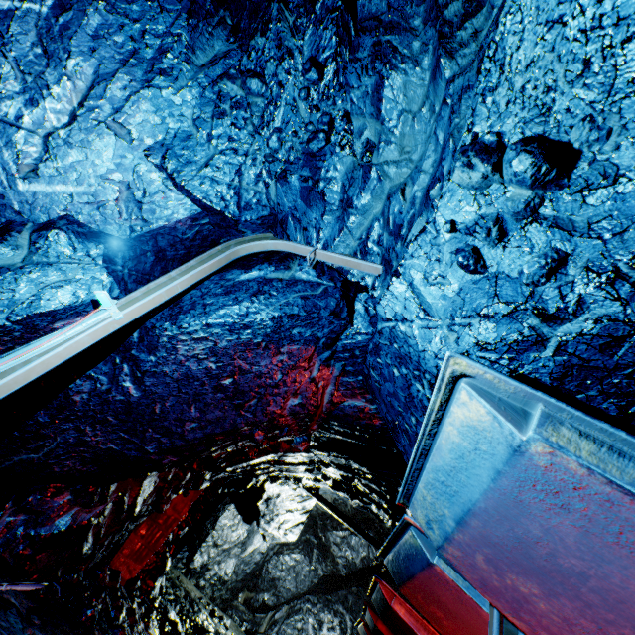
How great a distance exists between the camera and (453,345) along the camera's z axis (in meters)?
1.59

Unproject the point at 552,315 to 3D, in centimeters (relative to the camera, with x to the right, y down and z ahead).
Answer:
(90, -1, 121)

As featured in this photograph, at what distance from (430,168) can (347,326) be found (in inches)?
65.5

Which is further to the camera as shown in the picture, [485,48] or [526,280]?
[485,48]

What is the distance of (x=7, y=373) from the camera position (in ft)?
7.33

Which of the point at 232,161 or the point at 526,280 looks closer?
the point at 526,280

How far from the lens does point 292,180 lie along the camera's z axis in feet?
10.4

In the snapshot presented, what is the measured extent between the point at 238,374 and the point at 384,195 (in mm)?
2293

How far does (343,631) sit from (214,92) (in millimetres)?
18383

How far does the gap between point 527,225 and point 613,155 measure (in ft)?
1.02

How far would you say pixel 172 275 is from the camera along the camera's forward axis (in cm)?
309

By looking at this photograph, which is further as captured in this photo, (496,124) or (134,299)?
(134,299)

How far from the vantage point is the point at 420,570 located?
3.19 m

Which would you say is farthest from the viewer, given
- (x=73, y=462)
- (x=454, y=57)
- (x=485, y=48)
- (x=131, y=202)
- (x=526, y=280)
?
(x=73, y=462)

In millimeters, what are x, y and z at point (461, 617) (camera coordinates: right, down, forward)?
(1386, 2882, 3049)

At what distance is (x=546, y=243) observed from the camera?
3.99 feet

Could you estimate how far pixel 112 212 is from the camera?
122 inches

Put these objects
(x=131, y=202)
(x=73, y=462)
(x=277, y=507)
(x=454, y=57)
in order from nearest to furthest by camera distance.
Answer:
(x=454, y=57) → (x=131, y=202) → (x=73, y=462) → (x=277, y=507)

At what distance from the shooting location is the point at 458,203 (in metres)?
1.53

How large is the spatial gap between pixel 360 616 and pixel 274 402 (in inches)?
627

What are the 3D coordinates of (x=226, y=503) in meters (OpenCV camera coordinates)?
(-3.73, 7.64, 13.05)

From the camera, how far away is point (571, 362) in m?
1.22

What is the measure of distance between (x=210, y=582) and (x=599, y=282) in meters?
16.4
